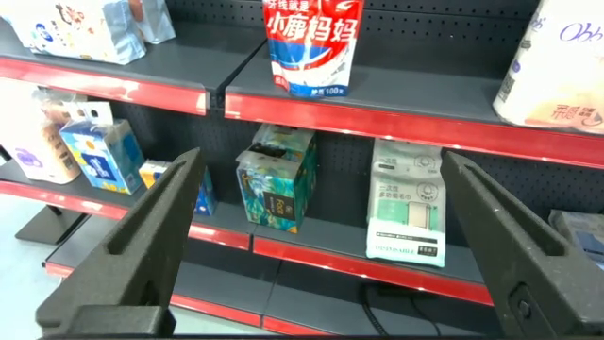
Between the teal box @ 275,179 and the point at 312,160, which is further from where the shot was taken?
point at 312,160
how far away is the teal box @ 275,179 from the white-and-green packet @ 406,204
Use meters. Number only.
0.30
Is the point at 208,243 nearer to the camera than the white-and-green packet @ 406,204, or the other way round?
white-and-green packet @ 406,204
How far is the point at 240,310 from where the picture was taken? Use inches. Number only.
36
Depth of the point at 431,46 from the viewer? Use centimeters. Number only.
60
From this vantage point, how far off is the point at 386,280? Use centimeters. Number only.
68
